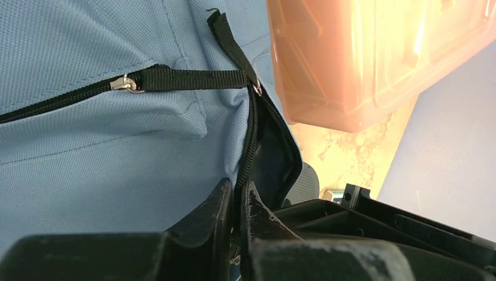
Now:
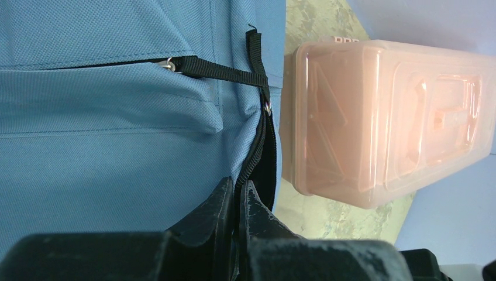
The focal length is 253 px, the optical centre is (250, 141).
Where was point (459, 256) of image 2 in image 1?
[467, 139]
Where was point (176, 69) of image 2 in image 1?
moved
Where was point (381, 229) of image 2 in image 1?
[386, 129]
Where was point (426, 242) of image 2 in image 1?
[433, 131]
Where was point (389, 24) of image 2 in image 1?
out of view
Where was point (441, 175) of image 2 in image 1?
[448, 69]
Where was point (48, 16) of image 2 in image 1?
out of view
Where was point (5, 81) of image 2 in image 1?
out of view
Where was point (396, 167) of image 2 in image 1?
[389, 77]
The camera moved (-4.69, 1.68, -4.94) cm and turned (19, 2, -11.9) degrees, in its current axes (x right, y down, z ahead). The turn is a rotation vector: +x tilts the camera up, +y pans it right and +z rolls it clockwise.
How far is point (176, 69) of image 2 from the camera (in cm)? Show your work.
In image 1: it moved, so can't triangulate
Estimated depth ~ 15.0 cm
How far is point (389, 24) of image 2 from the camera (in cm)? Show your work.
In image 1: out of view, so can't triangulate
Estimated depth ~ 52.3 cm
